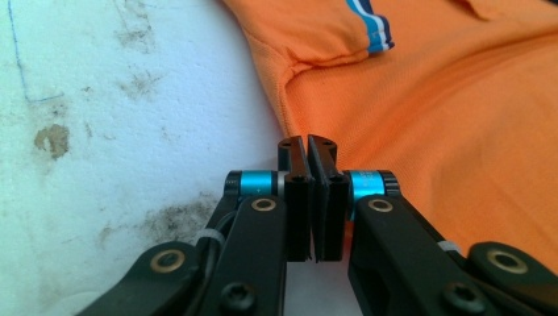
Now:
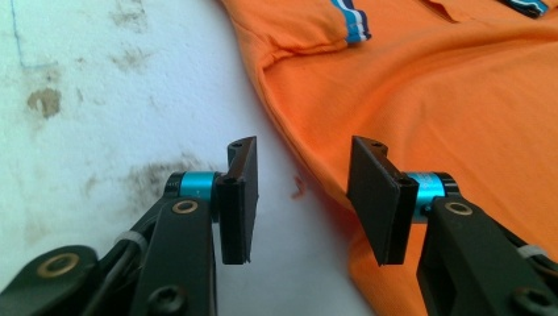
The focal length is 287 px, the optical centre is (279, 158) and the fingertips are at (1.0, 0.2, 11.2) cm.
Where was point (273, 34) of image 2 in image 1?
[290, 46]
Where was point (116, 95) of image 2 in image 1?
[126, 127]
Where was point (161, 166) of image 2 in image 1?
[178, 209]
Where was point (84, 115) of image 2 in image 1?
[95, 153]
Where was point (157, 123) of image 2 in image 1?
[171, 157]
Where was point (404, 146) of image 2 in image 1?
[431, 174]
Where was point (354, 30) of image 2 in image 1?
[376, 39]
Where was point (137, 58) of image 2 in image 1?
[146, 83]
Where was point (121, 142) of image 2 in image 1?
[135, 183]
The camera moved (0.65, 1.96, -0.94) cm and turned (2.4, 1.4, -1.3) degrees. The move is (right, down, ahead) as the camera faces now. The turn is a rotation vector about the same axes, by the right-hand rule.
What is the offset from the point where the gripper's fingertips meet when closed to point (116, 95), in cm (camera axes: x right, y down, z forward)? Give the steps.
In image 1: (126, 127)
Lens distortion: small
With the camera's turn undone = (126, 127) rotated by (-2.4, -1.4, 1.3) degrees = (118, 135)
Shift in y = 135 - 95 = 40 px
Pixels from centre = 135 - 158 = -23 px
Depth = (focal length × move down - pixels from centre × move ahead) / shift = (287 × 1.96 - (-23) × (-0.94)) / 40 = (562.52 - 21.62) / 40 = 540.9 / 40 = 13.5 cm
Right of the camera = (x - centre x) × depth / focal length = (116 - 279) × 13.5 / 287 = -7.7 cm
Down from the camera = (y - centre y) × depth / focal length = (95 - 158) × 13.5 / 287 = -3.0 cm
From the fingertips = (right, down, depth) - fingertips = (-7.7, -3.0, 13.5) - (1.0, 0.2, 11.2) = (-8.7, -3.2, 2.3) cm
If I closed now, would that point be between the fingertips? no
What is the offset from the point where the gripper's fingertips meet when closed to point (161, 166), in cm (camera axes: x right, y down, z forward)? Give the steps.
In image 1: (178, 209)
Lens distortion: small
With the camera's turn undone = (178, 209) rotated by (-2.4, -1.4, 1.3) degrees = (168, 220)
Shift in y = 220 - 166 = 54 px
Pixels from centre = 220 - 158 = 62 px
Depth = (focal length × move down - pixels from centre × move ahead) / shift = (287 × 1.96 - 62 × (-0.94)) / 54 = (562.52 - (-58.28)) / 54 = 620.8 / 54 = 11.5 cm
Right of the camera = (x - centre x) × depth / focal length = (161 - 279) × 11.5 / 287 = -4.7 cm
Down from the camera = (y - centre y) × depth / focal length = (166 - 158) × 11.5 / 287 = 0.3 cm
From the fingertips = (right, down, depth) - fingertips = (-4.7, 0.3, 11.5) - (1.0, 0.2, 11.2) = (-5.7, 0.1, 0.3) cm
If I closed now, would that point be between the fingertips? no
